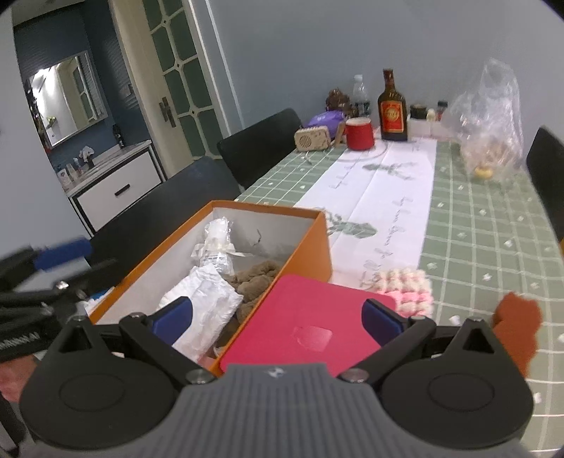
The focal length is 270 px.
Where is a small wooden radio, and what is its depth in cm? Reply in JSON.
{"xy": [312, 139], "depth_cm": 82.7}
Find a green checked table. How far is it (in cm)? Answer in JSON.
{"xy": [486, 226], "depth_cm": 39.1}
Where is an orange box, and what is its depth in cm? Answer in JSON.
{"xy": [317, 240], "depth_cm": 34.1}
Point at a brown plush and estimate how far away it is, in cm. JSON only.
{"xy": [257, 278], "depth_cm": 32.3}
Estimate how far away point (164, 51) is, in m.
1.34
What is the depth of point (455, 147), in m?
0.67
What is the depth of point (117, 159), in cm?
161.5
